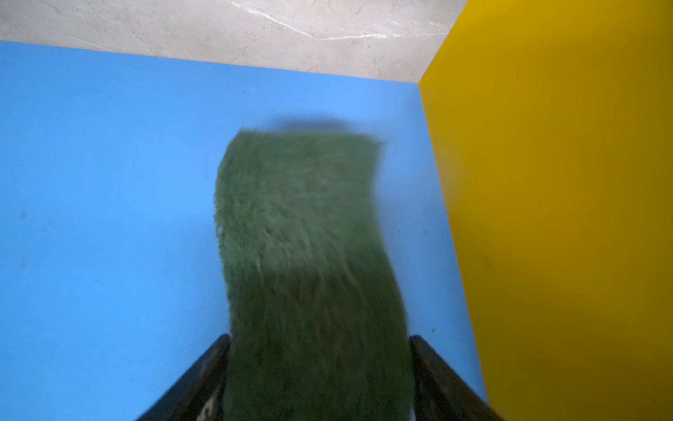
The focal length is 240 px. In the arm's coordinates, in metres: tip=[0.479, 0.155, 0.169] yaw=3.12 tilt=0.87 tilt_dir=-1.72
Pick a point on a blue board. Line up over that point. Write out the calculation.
Blue board: at (117, 127)
Spot straight below the gripper: (315, 342)
Offset right in the picture ≈ -0.107 m
Offset up in the picture ≈ 0.099 m
Picture right, in the arm's axes = (cos(yaw), sin(yaw)) = (cos(3.12), sin(3.12)) = (-1.000, 0.022)
Picture up, in the arm's axes = (-sin(yaw), cos(yaw)) = (-0.022, -1.000)
Move = offset right × picture right + offset up × picture up = -0.107 × (-1.000, 0.022) + 0.099 × (-0.022, -1.000) = (0.105, -0.101) m
Target = tip + move = (0.479, 0.155) + (0.105, -0.101) = (0.584, 0.054) m
Distance to move = √(0.105² + (-0.101)²) = 0.146 m
Lined up to begin with (within 0.02 m)? 0.146 ≥ 0.02, so no
